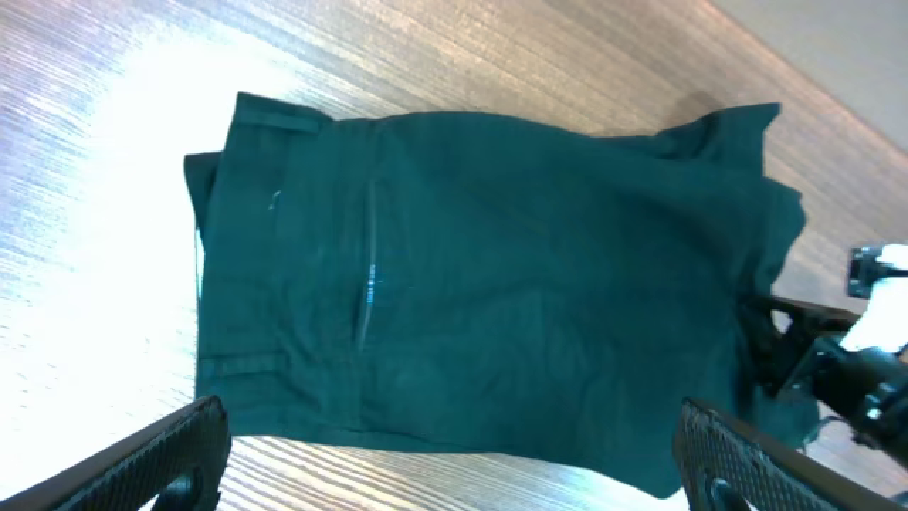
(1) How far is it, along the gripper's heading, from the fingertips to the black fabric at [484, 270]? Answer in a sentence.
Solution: The forward offset of the black fabric at [484, 270] from the gripper's fingertips along the gripper's axis is 24.4 cm.
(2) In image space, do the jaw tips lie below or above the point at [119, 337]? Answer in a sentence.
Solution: In the frame, the jaw tips are below the point at [119, 337].
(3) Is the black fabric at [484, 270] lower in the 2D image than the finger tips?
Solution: No.
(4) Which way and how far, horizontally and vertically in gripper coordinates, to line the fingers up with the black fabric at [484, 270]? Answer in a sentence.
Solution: The in-plane displacement from the gripper axis to the black fabric at [484, 270] amounts to 2.3 cm right and 9.4 cm down.
